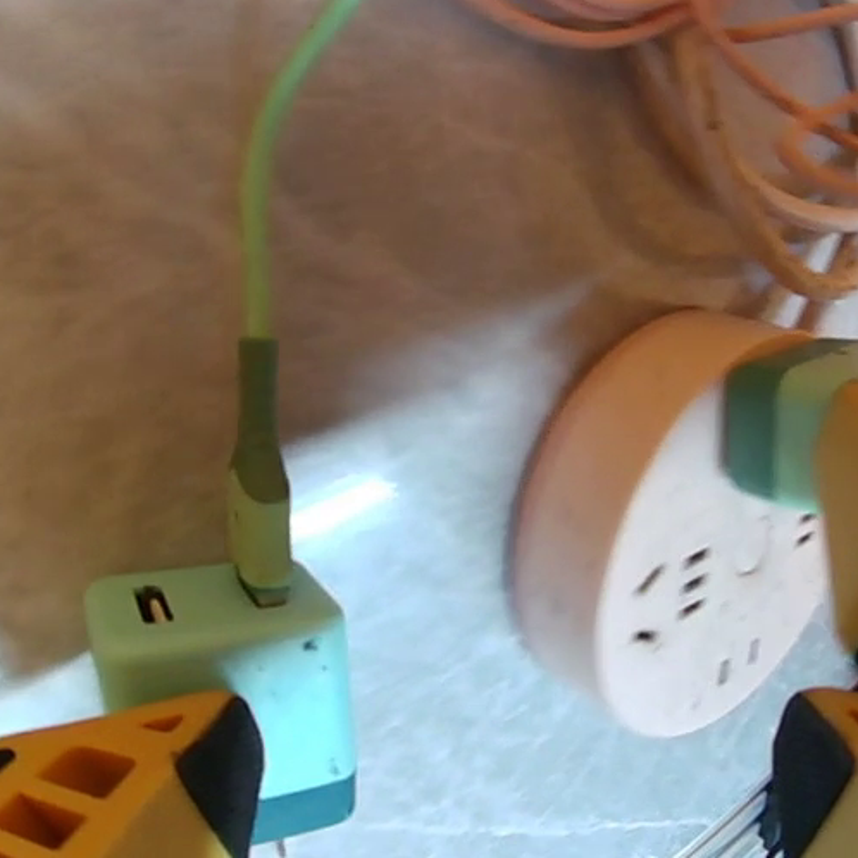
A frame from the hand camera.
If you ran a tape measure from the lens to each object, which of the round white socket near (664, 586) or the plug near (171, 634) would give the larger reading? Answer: the round white socket
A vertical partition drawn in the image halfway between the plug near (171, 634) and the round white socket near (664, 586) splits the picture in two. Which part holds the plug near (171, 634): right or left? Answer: left
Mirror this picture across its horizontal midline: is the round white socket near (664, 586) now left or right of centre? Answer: right
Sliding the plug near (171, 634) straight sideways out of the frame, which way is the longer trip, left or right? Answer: right
